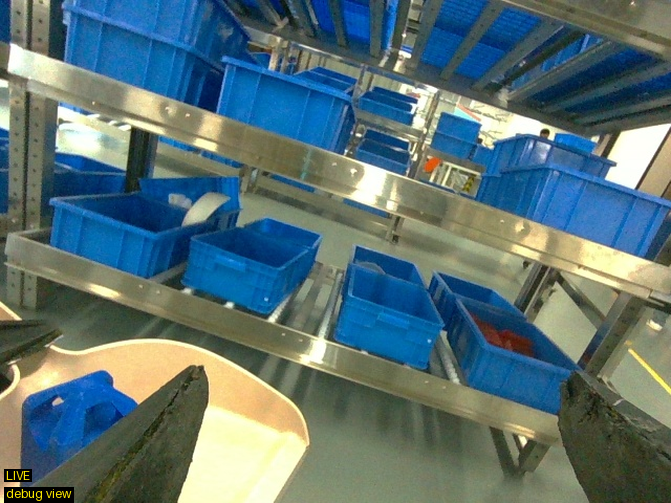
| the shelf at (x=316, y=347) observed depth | 1.3 meters |
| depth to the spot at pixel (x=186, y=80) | 1.2 meters |
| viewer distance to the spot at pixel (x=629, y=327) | 1.3 meters |
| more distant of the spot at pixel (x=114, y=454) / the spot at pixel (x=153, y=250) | the spot at pixel (x=153, y=250) |
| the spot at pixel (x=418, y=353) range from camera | 1.3 meters |
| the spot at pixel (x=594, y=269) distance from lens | 1.1 meters |
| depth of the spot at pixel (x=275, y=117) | 1.2 meters |
